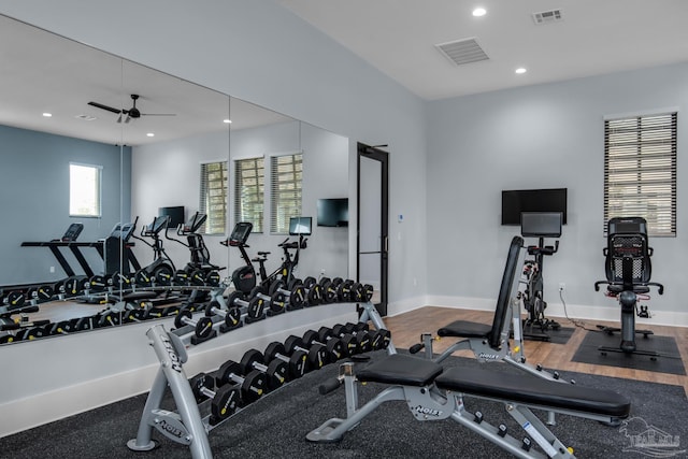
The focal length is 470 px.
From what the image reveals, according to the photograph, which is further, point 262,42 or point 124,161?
point 262,42

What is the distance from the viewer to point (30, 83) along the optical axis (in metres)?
2.53

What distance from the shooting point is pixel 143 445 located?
87.4 inches

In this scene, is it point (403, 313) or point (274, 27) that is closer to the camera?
point (274, 27)

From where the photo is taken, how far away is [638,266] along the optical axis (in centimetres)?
426

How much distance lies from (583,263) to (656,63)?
2.50 metres

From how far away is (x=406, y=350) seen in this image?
418 centimetres

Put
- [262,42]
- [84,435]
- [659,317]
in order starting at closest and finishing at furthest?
[84,435] → [262,42] → [659,317]

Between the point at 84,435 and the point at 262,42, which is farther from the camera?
the point at 262,42

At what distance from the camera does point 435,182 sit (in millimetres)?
6957

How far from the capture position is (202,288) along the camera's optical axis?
3.58m

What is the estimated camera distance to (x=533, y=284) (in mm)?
4980

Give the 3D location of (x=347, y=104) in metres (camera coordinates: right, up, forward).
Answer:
(0.04, 1.39, 5.18)

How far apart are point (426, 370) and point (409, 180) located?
4.68 meters

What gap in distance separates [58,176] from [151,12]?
121 centimetres

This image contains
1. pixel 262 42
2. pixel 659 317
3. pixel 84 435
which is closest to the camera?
pixel 84 435

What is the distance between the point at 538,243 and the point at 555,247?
0.28 m

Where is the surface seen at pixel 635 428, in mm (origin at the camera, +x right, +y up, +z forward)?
(1560, -1063, 2488)

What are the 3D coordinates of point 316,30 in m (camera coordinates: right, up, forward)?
(-0.27, 1.98, 4.64)

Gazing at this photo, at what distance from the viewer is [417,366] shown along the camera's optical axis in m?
2.15

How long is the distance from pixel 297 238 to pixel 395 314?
2199mm

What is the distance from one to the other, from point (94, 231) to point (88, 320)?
55cm

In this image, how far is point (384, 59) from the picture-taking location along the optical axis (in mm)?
5430
